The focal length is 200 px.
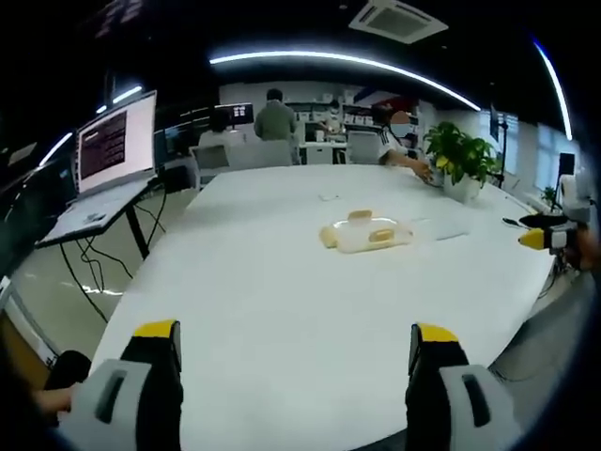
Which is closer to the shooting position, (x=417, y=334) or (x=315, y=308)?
(x=417, y=334)

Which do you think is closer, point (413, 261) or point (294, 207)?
point (413, 261)

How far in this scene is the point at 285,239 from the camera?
1.344ft

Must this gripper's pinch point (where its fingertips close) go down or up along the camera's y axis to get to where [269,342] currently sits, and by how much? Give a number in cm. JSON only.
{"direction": "down", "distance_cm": 7.7}

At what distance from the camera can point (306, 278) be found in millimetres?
302

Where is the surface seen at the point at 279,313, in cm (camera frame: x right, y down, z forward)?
(-2.5, 10.5, 24.4)

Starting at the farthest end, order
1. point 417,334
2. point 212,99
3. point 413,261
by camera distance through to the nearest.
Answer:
point 212,99
point 413,261
point 417,334

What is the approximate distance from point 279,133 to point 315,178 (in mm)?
2103

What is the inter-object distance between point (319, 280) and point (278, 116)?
9.085 ft

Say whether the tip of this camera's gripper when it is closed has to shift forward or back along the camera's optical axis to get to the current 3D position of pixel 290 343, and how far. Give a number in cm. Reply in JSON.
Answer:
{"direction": "forward", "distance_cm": 7.8}

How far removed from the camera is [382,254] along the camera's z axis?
1.142 feet

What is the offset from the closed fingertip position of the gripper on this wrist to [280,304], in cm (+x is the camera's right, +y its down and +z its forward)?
(-2.2, 4.8, 13.3)

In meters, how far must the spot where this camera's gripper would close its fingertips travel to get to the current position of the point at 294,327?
0.119

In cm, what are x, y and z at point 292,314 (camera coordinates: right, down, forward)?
(-0.8, 10.6, 24.2)

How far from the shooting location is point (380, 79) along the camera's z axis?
3.662m

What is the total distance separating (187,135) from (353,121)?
4280 mm

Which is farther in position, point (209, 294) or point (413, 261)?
point (413, 261)

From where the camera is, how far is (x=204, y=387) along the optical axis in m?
0.143

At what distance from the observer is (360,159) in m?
3.175

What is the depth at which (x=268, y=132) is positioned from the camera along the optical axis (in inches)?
100.22

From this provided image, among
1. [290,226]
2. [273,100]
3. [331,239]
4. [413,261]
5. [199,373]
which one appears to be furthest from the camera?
[273,100]

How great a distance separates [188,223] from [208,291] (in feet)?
1.012

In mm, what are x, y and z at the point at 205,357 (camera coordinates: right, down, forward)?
(-108, 145, 178)

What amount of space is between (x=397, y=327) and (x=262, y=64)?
5667 millimetres

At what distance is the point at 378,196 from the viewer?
633 mm

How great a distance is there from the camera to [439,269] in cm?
29.4

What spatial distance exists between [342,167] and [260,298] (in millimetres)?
1009
